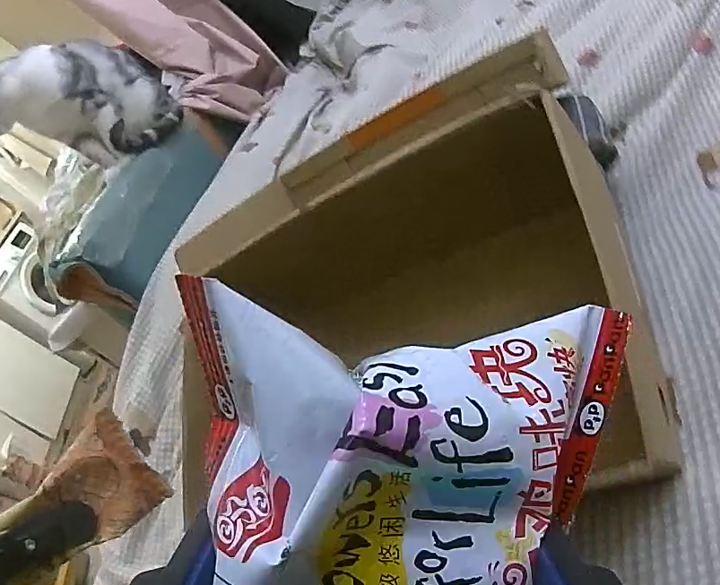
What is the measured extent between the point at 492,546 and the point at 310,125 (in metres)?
0.859

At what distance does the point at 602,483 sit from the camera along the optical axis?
178 millimetres

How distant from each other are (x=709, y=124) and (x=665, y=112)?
0.038 meters

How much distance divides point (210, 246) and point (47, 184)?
2.938m

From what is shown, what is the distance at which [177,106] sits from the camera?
0.876 metres

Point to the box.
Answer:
[611, 246]

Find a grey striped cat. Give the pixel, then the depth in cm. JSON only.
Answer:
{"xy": [72, 93], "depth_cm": 71.2}

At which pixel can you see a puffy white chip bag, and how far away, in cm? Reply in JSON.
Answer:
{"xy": [396, 488], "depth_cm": 9.5}

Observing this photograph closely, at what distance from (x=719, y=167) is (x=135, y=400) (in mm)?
596

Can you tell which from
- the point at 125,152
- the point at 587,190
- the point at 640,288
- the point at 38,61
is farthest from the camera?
the point at 125,152

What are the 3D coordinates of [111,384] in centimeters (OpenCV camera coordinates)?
(-116.0, 39.8, 236.2)

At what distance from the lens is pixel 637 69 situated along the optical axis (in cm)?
42.6

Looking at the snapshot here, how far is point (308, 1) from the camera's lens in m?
1.387

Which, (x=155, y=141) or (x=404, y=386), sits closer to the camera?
(x=404, y=386)

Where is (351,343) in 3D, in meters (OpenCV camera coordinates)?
(-0.006, 0.038, 0.411)

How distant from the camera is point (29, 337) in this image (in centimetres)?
251.4

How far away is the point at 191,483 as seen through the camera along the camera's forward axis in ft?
1.087

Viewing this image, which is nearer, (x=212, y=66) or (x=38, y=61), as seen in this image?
(x=38, y=61)

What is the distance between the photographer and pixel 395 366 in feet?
0.336

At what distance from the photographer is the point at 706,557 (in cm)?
19.0
